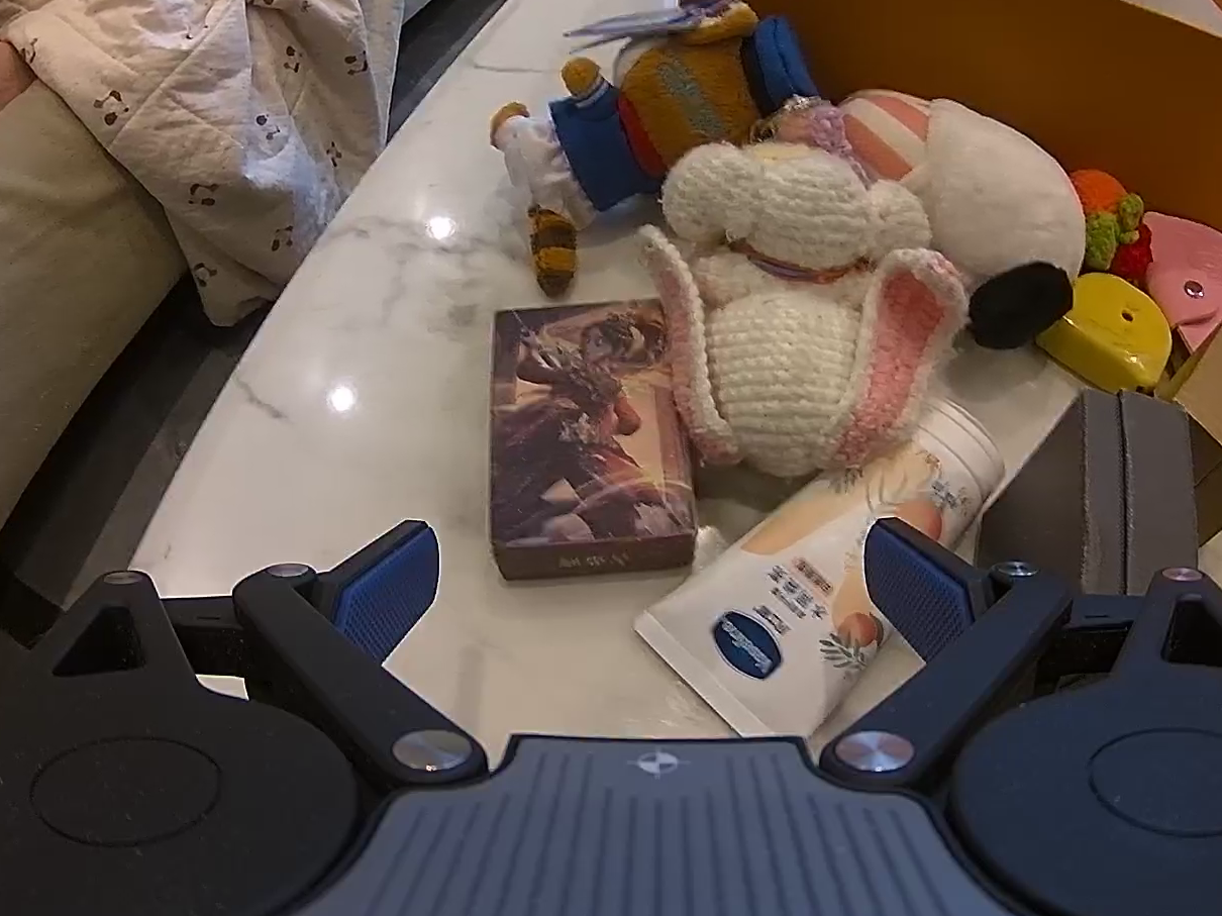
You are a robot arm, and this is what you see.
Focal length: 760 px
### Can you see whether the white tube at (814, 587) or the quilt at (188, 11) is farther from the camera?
The quilt

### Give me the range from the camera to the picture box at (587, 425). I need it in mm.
222 mm

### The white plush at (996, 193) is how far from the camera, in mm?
239 mm

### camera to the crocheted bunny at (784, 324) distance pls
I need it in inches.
8.5 in

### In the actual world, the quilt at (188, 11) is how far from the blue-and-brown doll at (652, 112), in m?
0.582 m

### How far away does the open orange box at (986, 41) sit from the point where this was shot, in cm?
26.6 cm

